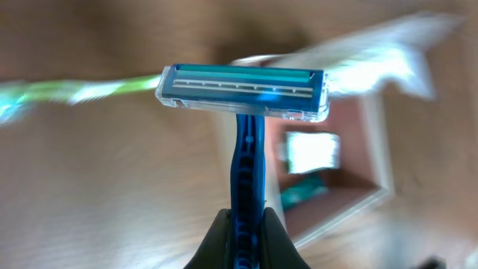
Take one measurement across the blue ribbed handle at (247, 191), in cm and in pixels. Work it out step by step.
Real size ≈ 1.1 cm
Edges: (231, 191), (264, 191)
Size in the image = 264 - 231 = 33 px
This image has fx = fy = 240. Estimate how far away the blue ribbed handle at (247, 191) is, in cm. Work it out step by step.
Depth = focal length * real size / size in the image = 240 * 1.1 / 33 = 8.0 cm
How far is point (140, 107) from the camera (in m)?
0.265
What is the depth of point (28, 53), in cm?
22.1
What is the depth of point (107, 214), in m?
0.242
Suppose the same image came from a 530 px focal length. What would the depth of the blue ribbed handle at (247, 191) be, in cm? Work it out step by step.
Depth = focal length * real size / size in the image = 530 * 1.1 / 33 = 17.7 cm
